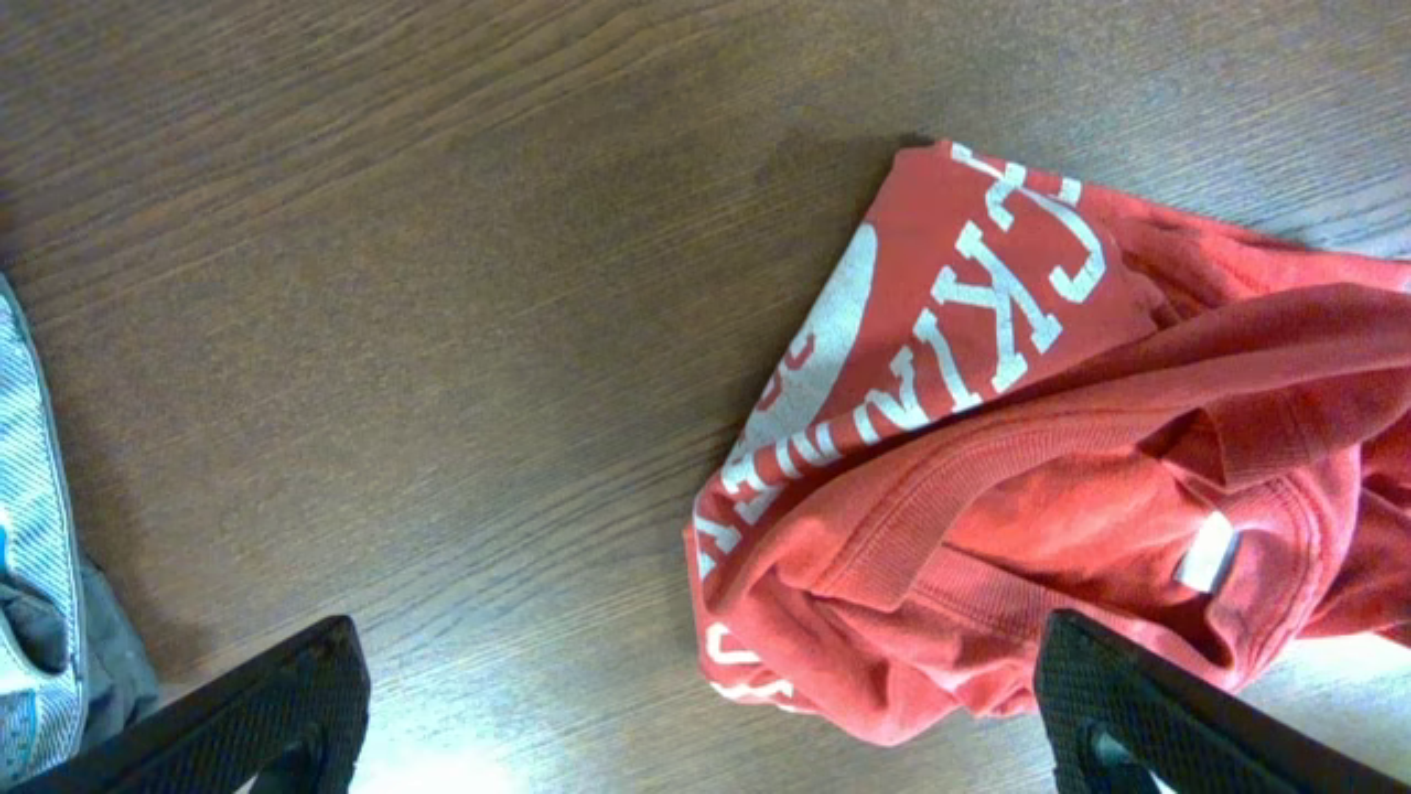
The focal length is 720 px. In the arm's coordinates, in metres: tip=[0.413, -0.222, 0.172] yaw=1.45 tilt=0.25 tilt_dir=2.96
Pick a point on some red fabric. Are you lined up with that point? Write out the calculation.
Red fabric: pixel (1090, 371)
Where the gripper would land: (698, 387)
Offset right in the picture ≈ 0.110 m
Offset up in the picture ≈ 0.020 m
Picture right, in the arm's axes = (cos(yaw), sin(yaw)) = (cos(1.45), sin(1.45)) = (0.121, 0.993)
Picture up, in the arm's axes = (-sin(yaw), cos(yaw)) = (-0.993, 0.121)
Move = offset right × picture right + offset up × picture up = 0.110 × (0.121, 0.993) + 0.020 × (-0.993, 0.121) = (-0.007, 0.112) m
Goal = tip + move = (0.413, -0.222) + (-0.007, 0.112) = (0.406, -0.110) m
Length of the move = √((-0.007)² + 0.112²) = 0.112 m
Lined up (within 0.02 m)? 0.112 ≥ 0.02, so no
